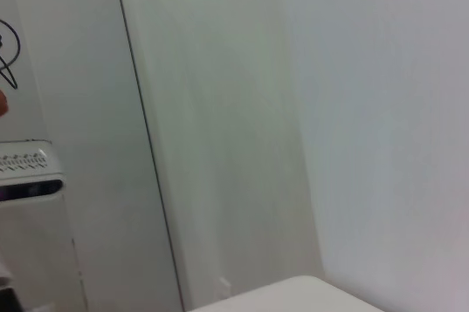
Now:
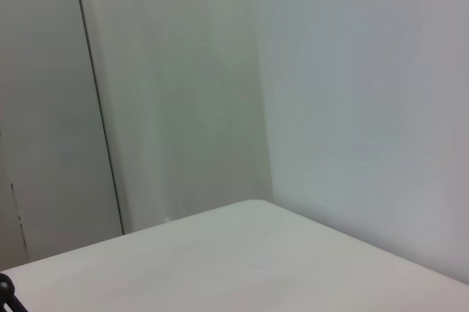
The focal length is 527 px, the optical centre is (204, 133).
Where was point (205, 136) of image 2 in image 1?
[255, 205]
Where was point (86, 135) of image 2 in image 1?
[142, 196]
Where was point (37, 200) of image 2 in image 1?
[97, 259]
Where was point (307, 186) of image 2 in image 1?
[354, 265]
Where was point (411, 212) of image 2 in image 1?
[454, 299]
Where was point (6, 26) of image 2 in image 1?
[69, 98]
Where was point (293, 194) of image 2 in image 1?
[342, 272]
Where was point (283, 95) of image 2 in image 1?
[327, 177]
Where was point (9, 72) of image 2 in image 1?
[71, 140]
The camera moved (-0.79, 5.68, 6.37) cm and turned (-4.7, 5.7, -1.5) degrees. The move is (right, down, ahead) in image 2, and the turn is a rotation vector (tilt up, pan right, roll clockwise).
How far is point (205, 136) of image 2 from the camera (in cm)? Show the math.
In image 1: (255, 205)
Lens distortion: small
Without the rotation = (255, 205) rotated by (4.7, -5.7, 1.5) degrees = (201, 162)
Disparity in y = 162 - 136 = 26 px
Pixels from centre = 162 - 133 = 29 px
Depth = (focal length × move down - pixels from centre × move ahead) / disparity = (527 × 5.68 - 29 × 6.37) / 26 = (2993.36 - 184.73) / 26 = 2808.63 / 26 = 108.0 cm
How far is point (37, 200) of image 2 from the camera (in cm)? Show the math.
In image 1: (97, 259)
Lens distortion: small
Without the rotation = (97, 259) rotated by (4.7, -5.7, 1.5) degrees = (41, 213)
Disparity in y = 213 - 200 = 13 px
Pixels from centre = 213 - 133 = 80 px
Depth = (focal length × move down - pixels from centre × move ahead) / disparity = (527 × 5.68 - 80 × 6.37) / 13 = (2993.36 - 509.6) / 13 = 2483.76 / 13 = 191.1 cm
